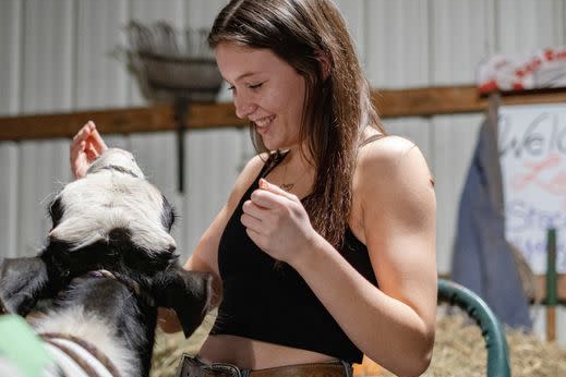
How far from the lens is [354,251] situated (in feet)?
5.18

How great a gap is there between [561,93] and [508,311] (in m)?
1.36

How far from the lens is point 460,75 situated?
5699 mm

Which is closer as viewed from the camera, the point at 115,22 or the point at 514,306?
the point at 514,306

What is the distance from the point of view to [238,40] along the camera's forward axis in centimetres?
163

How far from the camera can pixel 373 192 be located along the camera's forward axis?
1530 millimetres

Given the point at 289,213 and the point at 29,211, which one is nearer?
the point at 289,213

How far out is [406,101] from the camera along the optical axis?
5.67 metres

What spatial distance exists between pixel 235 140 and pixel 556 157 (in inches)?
81.8

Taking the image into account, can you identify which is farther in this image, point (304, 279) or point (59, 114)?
point (59, 114)

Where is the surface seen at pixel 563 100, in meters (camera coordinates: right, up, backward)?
(1.65, 0.52, -5.35)

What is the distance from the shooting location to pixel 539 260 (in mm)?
5265

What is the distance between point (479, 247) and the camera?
17.2 feet

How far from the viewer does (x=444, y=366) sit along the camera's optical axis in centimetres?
343

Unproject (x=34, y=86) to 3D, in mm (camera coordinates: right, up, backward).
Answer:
(-1828, 750, -6743)

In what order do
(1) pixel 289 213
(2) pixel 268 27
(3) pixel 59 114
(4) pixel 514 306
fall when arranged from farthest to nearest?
(3) pixel 59 114 > (4) pixel 514 306 > (2) pixel 268 27 > (1) pixel 289 213

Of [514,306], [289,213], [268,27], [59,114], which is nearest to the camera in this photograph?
[289,213]

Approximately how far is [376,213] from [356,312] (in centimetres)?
20

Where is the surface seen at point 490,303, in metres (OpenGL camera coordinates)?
(1.15, -0.64, -5.05)

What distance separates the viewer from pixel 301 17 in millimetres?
1626

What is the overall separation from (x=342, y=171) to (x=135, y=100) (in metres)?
5.05

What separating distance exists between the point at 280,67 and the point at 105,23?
524 centimetres

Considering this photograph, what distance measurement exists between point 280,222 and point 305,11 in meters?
0.47
